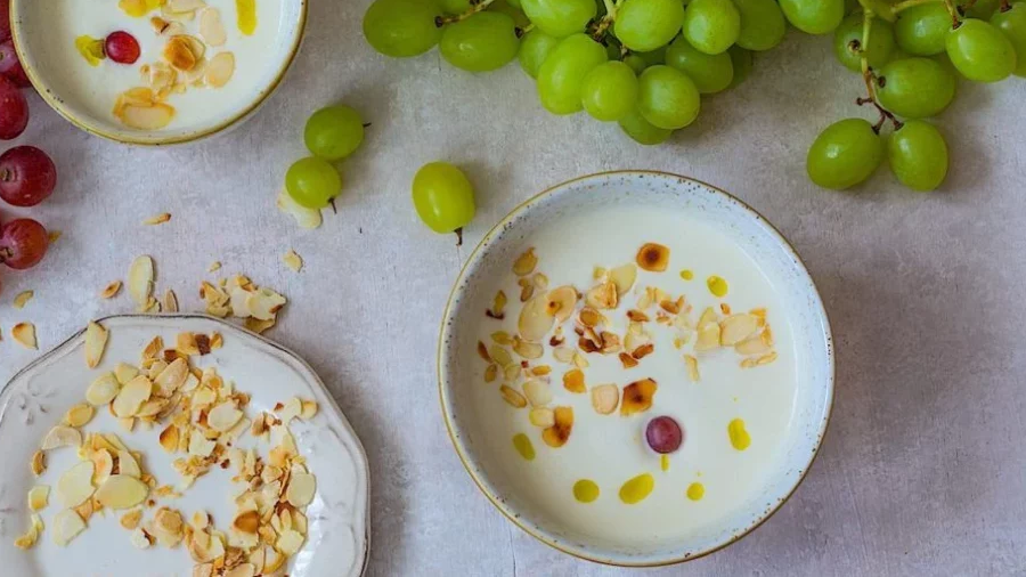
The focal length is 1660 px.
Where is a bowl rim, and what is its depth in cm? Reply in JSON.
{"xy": [462, 445], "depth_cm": 52.8}
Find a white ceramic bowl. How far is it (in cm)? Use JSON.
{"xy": [472, 368], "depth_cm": 54.9}
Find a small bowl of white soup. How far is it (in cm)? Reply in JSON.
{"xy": [636, 368], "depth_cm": 54.6}
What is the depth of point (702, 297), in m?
0.55
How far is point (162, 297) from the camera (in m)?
0.57
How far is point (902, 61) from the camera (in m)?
0.55
